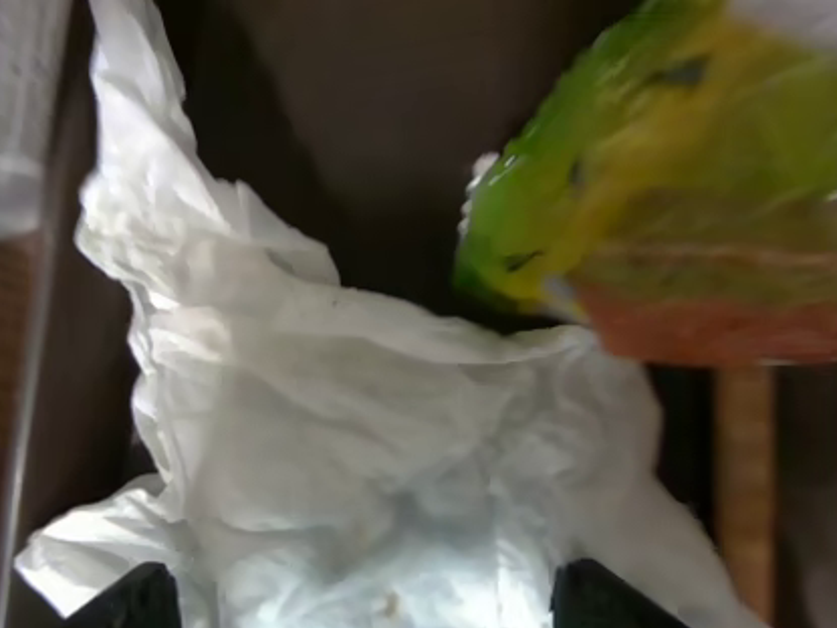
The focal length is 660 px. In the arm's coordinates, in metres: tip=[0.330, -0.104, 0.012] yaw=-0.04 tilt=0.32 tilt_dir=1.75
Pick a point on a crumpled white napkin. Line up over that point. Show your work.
Crumpled white napkin: pixel (355, 465)
Spot straight below the gripper: (354, 597)
Error right in the image ≈ -0.001 m
Error up in the image ≈ 0.019 m
Image right, in the arm's axes = (cos(yaw), sin(yaw)) = (cos(-0.04), sin(-0.04)) = (0.999, -0.040)
Image up, in the arm's axes = (-sin(yaw), cos(yaw)) = (0.040, 0.999)
Move = error right × image right + error up × image up = -0.001 × (0.999, -0.040) + 0.019 × (0.040, 0.999) = (0.000, 0.019) m
New position = tip + move = (0.330, -0.104) + (0.000, 0.019) = (0.330, -0.085) m
Length of the move = √(0.000² + 0.019²) = 0.019 m
Lined up before the move (within 0.02 m)? 0.019 < 0.02, so yes
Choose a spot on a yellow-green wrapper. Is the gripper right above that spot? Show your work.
Yellow-green wrapper: pixel (739, 182)
Spot straight below the gripper: (354, 597)
Error right in the image ≈ 0.041 m
Error up in the image ≈ 0.056 m
Image right, in the arm's axes = (cos(yaw), sin(yaw)) = (cos(-0.04), sin(-0.04)) = (0.999, -0.040)
Image up, in the arm's axes = (-sin(yaw), cos(yaw)) = (0.040, 0.999)
Move = error right × image right + error up × image up = 0.041 × (0.999, -0.040) + 0.056 × (0.040, 0.999) = (0.043, 0.054) m
New position = tip + move = (0.330, -0.104) + (0.043, 0.054) = (0.373, -0.050) m
Length of the move = √(0.043² + 0.054²) = 0.069 m
Lined up (within 0.02 m)? 0.069 ≥ 0.02, so no
